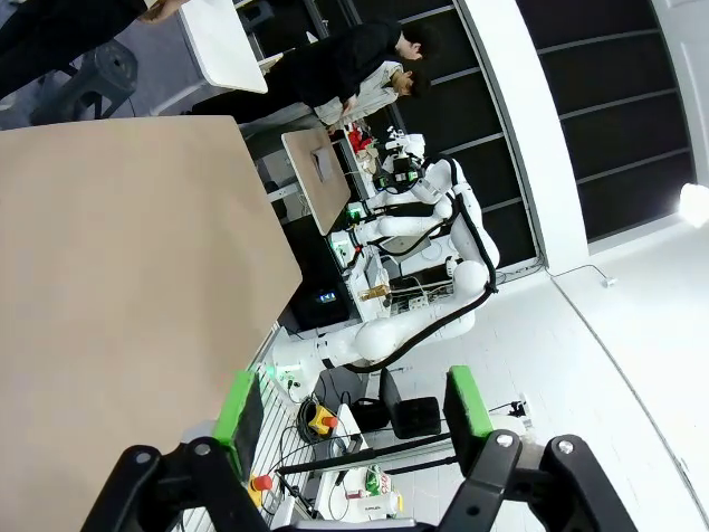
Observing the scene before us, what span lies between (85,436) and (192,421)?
23.4cm

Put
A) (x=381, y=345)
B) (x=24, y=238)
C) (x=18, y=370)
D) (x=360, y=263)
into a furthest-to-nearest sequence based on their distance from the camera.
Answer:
(x=360, y=263), (x=381, y=345), (x=24, y=238), (x=18, y=370)

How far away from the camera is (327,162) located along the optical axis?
268.4cm

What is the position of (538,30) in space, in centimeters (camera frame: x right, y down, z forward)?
(221.5, -284.1, 395.2)

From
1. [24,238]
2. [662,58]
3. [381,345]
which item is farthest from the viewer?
[662,58]

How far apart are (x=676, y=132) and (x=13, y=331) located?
6.449 m

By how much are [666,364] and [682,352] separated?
0.758 feet

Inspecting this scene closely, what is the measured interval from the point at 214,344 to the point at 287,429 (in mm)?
546

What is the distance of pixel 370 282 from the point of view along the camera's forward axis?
257.1 cm

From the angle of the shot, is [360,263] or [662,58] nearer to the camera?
[360,263]

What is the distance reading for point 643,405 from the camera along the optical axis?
2536 mm

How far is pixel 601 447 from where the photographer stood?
96.87 inches

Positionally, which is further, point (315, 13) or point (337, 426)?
point (315, 13)

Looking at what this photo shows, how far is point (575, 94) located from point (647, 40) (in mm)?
1508

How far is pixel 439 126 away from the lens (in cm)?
462.6

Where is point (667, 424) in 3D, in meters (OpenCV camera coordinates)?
(2.391, 1.192, 2.256)

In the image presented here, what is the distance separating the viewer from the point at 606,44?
3879 millimetres

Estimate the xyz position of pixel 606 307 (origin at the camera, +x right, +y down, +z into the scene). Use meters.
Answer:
(2.740, 0.443, 3.793)

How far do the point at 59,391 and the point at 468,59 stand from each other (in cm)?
496.2

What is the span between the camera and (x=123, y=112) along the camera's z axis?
181.0cm

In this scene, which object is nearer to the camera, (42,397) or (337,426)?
(42,397)

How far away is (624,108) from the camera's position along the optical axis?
4.152m

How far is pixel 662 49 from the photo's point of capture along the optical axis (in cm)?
373.9
